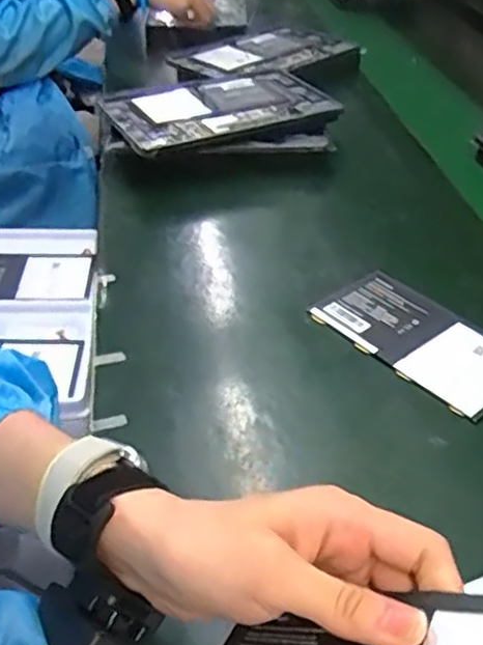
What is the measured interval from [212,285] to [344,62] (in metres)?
0.59

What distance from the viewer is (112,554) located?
28.7 centimetres

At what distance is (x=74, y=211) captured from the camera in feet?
4.25

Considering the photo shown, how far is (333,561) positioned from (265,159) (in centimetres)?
58.3

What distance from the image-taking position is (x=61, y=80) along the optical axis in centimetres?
135.7

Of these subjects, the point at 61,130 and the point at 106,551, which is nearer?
the point at 106,551

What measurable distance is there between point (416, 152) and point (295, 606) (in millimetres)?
700

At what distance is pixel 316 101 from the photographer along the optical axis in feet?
2.73

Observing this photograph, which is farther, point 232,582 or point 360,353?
point 360,353

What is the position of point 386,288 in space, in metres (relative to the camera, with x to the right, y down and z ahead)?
(0.129, -0.030, 0.596)

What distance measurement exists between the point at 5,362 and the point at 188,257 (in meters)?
0.29

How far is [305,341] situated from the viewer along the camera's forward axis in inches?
21.99

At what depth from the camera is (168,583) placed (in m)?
0.26

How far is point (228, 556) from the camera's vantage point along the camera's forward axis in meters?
0.25

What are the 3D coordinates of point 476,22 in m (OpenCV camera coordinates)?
(0.474, -0.604, 1.368)

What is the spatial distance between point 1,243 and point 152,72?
14.42 inches

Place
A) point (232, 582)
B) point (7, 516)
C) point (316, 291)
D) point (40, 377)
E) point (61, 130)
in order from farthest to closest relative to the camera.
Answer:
point (61, 130)
point (316, 291)
point (40, 377)
point (7, 516)
point (232, 582)

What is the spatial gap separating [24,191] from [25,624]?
941 millimetres

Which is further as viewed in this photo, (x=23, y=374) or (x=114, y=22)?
(x=114, y=22)

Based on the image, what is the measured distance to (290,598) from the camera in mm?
245

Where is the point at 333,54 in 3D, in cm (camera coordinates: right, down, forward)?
(14.1, -40.8, 104.2)

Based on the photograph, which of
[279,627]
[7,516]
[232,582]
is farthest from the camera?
[7,516]

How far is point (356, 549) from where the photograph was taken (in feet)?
0.86
